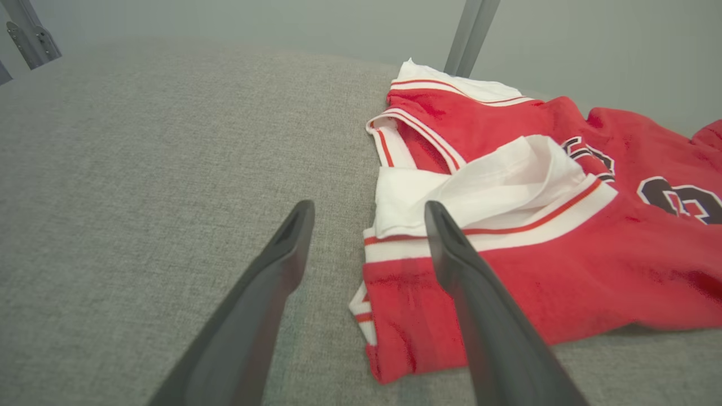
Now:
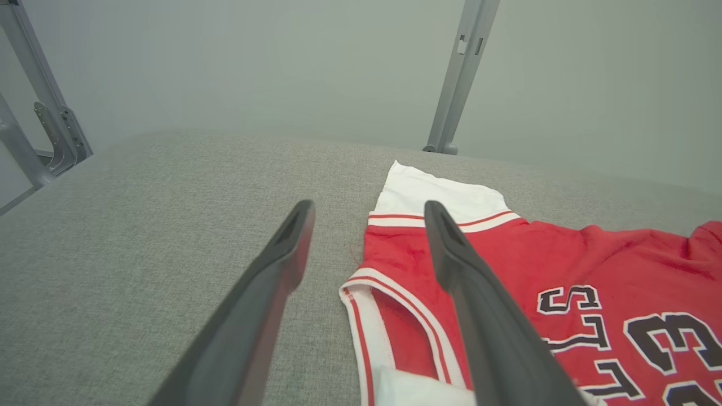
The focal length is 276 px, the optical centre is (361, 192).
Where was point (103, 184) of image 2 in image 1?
[59, 80]
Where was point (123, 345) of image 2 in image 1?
[55, 242]
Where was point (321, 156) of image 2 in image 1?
[320, 63]
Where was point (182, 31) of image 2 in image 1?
out of view
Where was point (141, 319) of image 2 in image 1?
[82, 214]
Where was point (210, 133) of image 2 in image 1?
[190, 37]
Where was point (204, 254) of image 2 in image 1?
[168, 148]
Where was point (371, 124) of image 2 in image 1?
[379, 52]
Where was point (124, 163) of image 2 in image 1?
[86, 60]
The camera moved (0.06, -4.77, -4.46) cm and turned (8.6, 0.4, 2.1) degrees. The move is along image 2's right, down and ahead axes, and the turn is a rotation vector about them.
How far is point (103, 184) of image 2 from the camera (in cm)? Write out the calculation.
In image 1: (59, 80)
Lens distortion: too large to triangulate
Depth by eye ~ 28.9 cm
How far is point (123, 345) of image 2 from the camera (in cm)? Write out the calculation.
In image 1: (55, 242)
Lens distortion: too large to triangulate
Depth by eye ~ 16.3 cm
